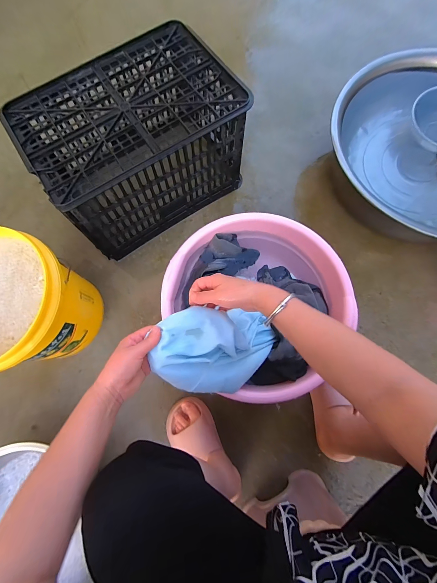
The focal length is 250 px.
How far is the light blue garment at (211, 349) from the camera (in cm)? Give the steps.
Edge pixels: (149, 352), (270, 352)
True size ≈ 21.0 cm
Size in pixels = 270 - 149 = 121 px
Depth = focal length × true size / size in pixels = 250 × 21.0 / 121 = 43.4 cm
